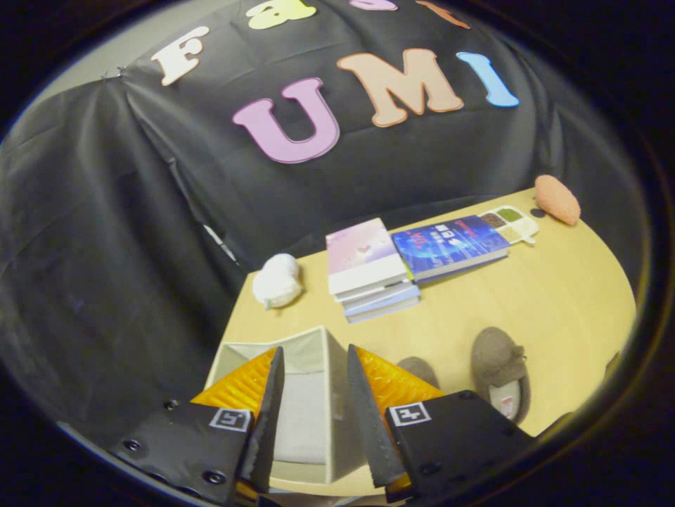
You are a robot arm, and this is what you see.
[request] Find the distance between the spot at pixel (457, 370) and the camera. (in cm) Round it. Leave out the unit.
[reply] 31
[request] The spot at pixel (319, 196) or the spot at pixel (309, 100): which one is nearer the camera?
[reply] spot at pixel (309, 100)
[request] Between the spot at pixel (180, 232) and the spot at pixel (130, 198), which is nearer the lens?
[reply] spot at pixel (130, 198)
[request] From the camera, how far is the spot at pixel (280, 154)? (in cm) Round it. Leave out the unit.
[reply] 70
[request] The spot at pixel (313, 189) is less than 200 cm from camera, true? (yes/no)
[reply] Yes.
